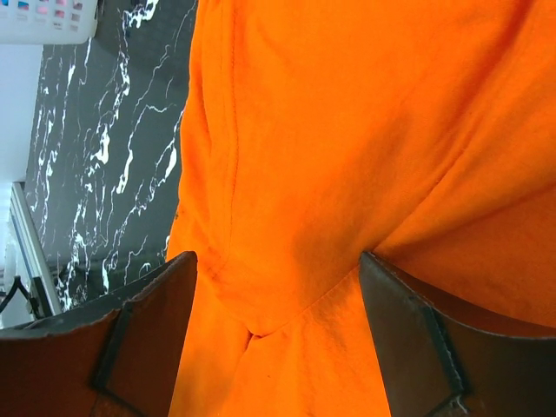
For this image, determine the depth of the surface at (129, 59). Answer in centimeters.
29.4
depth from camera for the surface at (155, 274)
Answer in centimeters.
11.2
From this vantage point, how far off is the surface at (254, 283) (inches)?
7.4
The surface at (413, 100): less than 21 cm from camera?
Yes
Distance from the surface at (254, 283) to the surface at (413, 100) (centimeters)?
12.1
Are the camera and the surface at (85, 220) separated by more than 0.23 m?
Yes
